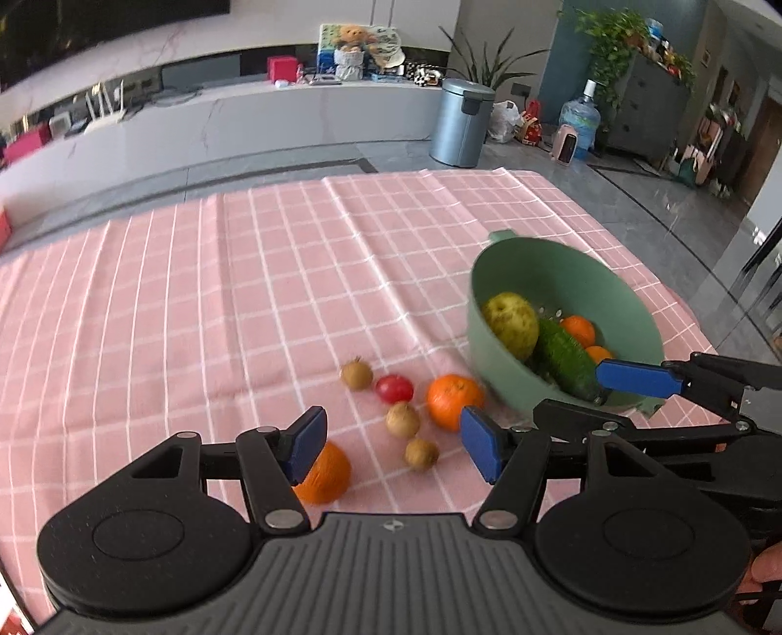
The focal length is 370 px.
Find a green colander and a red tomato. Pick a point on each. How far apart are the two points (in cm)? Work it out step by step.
Green colander: at (577, 274), depth ≈ 35.2 cm
Red tomato: at (395, 389), depth ≈ 28.1 cm
Difference in the image plane ≈ 22.1 cm
Depth difference = 35.2 − 28.1 = 7.1 cm
Distance = √(difference in the image plane² + depth difference²) = √(22.1² + 7.1²) = 23.2 cm
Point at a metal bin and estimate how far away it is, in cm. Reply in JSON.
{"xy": [462, 125], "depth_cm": 141.6}
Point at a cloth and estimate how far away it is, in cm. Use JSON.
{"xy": [245, 293], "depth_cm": 35.2}
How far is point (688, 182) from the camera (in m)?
2.56
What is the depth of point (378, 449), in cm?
26.6
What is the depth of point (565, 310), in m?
0.37
